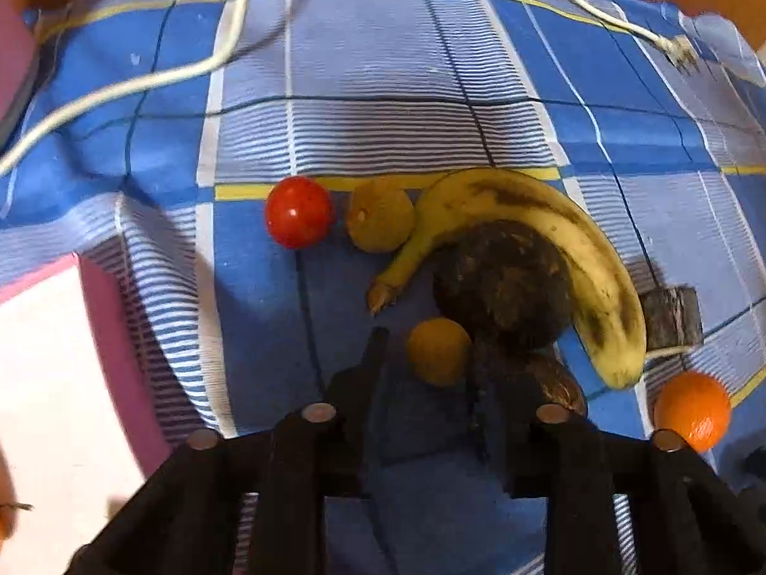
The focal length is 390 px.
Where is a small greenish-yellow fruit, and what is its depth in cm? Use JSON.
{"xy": [381, 217], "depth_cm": 13.4}
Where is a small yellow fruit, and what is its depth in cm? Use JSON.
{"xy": [439, 351], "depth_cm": 11.9}
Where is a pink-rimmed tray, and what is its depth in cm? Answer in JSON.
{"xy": [115, 340], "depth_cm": 8.8}
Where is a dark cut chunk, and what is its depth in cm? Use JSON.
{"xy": [672, 318], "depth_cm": 13.9}
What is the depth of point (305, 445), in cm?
6.2
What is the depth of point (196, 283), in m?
0.12
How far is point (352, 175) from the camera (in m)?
0.16
